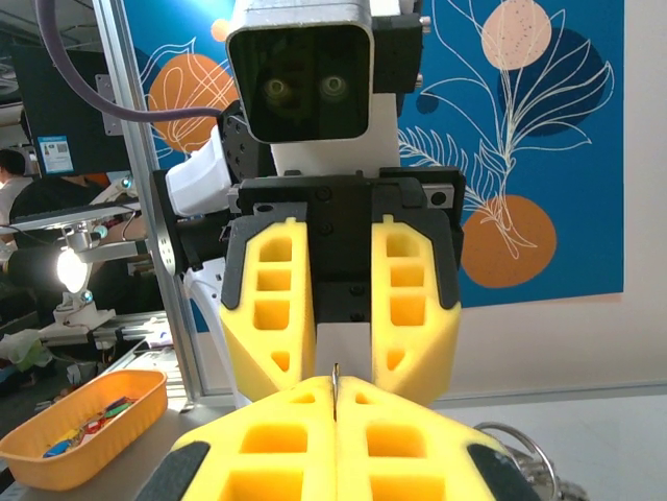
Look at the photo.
(1) Report the depth difference of the orange tray at <78, 423> with respect to pixel <270, 399>. Measure in millimeters. Roughly is fine.
Solution: ~645 mm
(2) Compute the depth of pixel <357, 450> in camera coordinates. Measure in millimeters. Roughly is fine.
Solution: ~63 mm
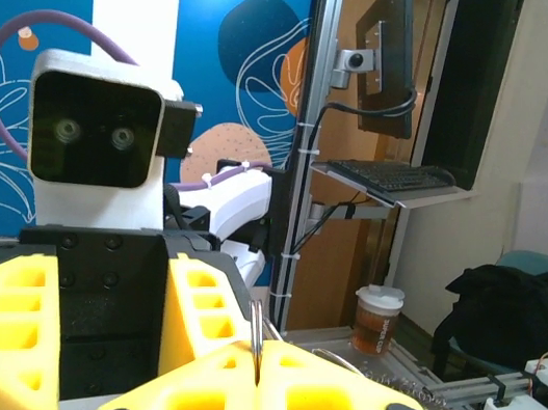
(3) Report the depth difference of pixel <444, 39> with respect to pixel <238, 258>. Measure in millimeters. Roughly is fine.
Solution: ~2010 mm
(4) Compute the depth of pixel <491, 196> in camera coordinates. Measure in millimeters. Roughly is fine.
Solution: ~2280 mm
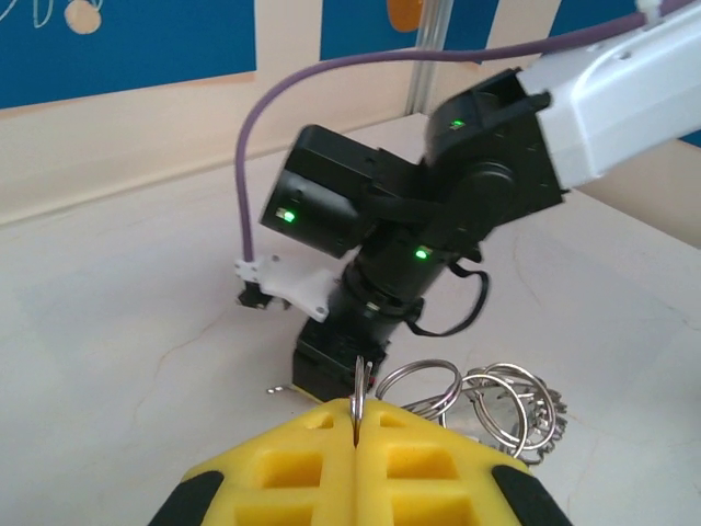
(5) Compute the depth of pixel <238, 395> in camera coordinates. Measure in millimeters. Roughly is fine.
Solution: ~389 mm
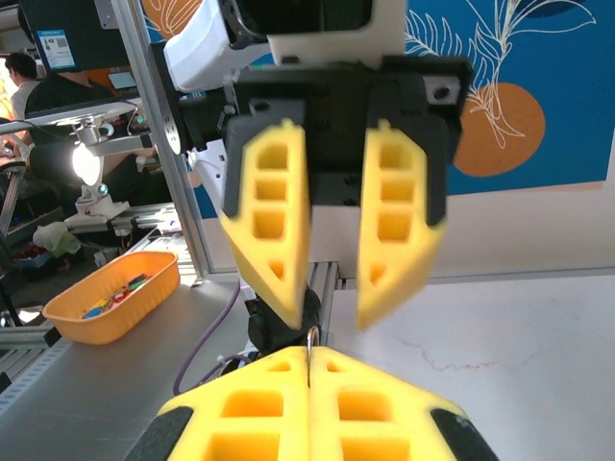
(6) Compute the depth of the orange tray at <115, 293> in camera coordinates. Measure in millimeters. Roughly is fine.
Solution: ~797 mm
